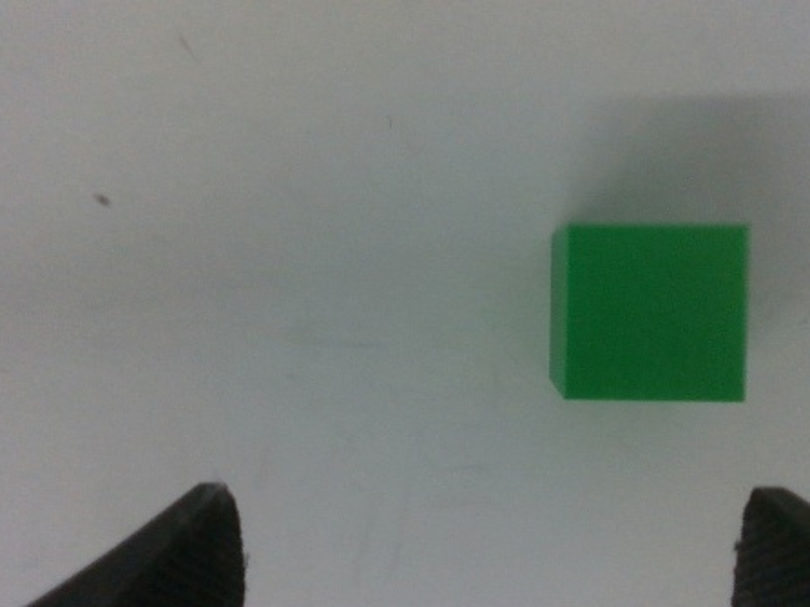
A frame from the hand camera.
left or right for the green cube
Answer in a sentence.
Compared with the jaws, the green cube is off to the right.
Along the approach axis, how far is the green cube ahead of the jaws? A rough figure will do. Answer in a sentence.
The fingertips would come level with the green cube after a forward move of 4 inches.
